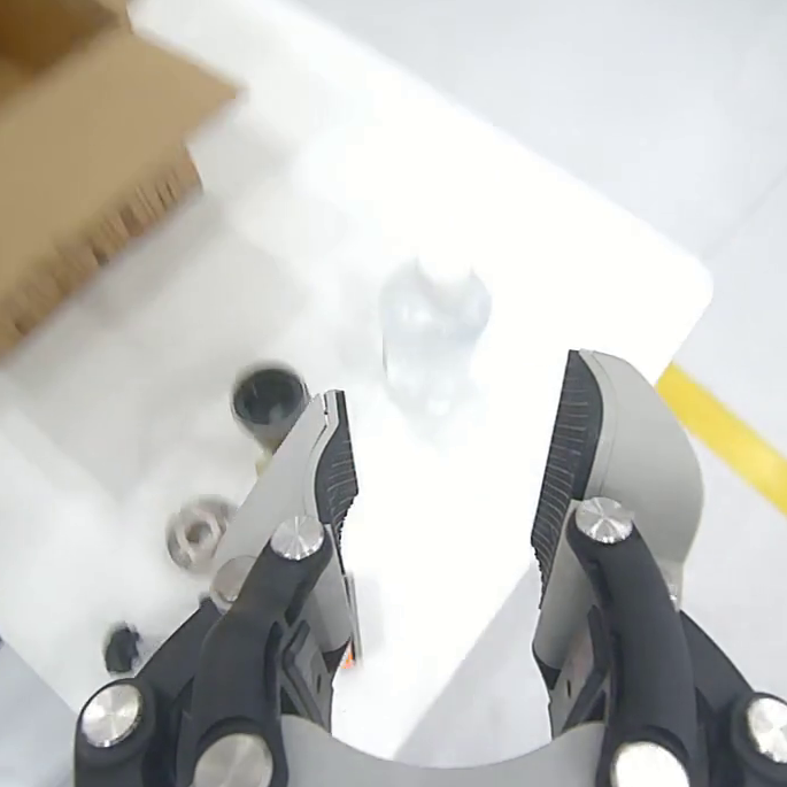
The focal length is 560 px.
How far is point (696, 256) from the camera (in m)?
1.28
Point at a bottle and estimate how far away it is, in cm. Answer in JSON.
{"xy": [433, 300], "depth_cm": 31.9}
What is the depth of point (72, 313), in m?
0.47
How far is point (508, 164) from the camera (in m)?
0.55
